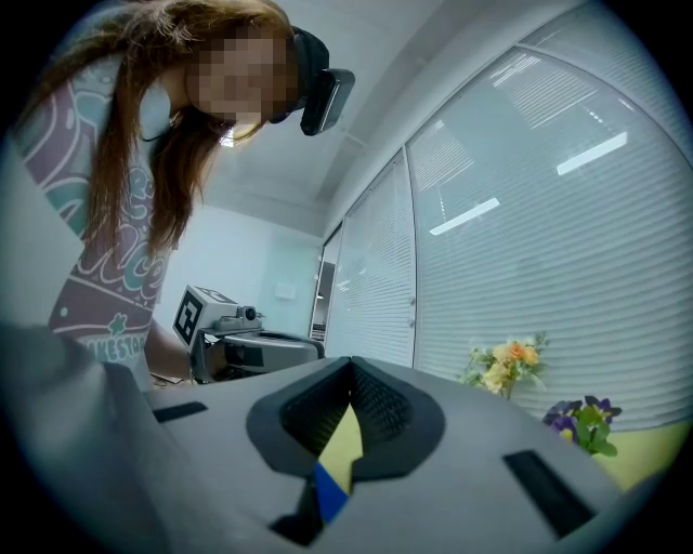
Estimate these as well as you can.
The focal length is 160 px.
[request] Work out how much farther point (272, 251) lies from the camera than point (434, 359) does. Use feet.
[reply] 6.2
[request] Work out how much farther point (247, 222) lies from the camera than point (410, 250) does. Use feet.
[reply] 5.1
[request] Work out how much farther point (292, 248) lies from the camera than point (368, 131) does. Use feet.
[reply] 2.6
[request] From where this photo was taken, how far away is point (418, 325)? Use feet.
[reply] 2.1
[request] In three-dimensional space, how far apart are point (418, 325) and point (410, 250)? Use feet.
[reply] 1.2
